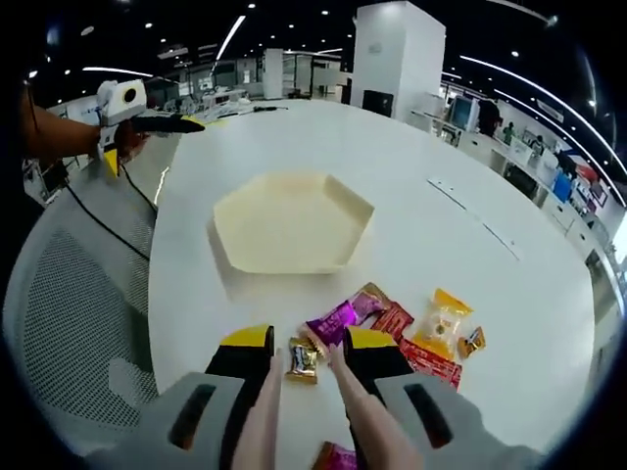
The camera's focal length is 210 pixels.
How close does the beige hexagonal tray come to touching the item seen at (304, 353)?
67 millimeters
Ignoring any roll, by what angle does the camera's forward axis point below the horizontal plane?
43 deg
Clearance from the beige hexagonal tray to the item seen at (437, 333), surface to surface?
103 millimeters
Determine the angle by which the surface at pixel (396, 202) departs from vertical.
90 deg
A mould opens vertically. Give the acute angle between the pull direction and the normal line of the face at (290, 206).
1 deg
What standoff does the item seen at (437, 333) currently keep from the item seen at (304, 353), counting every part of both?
91 millimeters
